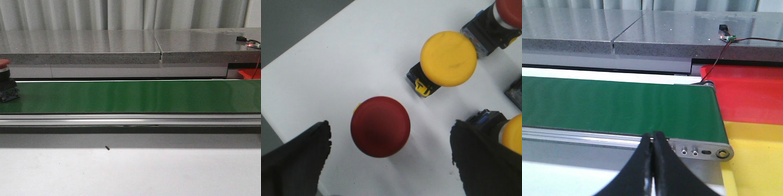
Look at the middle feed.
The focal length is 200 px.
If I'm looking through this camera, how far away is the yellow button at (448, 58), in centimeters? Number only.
13
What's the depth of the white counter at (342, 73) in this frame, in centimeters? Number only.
21
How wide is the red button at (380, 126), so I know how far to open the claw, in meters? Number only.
0.04
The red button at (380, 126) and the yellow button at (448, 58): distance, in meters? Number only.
0.06
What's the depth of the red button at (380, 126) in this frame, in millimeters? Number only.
127
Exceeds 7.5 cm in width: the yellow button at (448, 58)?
No.
